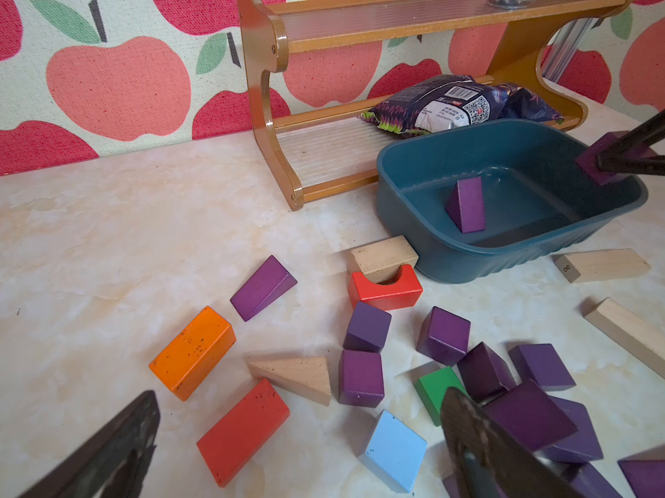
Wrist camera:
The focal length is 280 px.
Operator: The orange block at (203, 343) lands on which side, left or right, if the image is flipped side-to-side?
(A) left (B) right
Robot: (B) right
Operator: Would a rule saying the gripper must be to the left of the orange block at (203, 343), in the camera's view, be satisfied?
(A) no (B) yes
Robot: (A) no
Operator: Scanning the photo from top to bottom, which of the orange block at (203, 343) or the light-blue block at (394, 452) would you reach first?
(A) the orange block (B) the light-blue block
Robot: (A) the orange block
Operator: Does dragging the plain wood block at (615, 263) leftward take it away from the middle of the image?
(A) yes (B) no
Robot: (B) no
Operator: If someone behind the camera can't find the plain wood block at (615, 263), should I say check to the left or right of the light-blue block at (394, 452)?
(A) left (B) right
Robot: (B) right
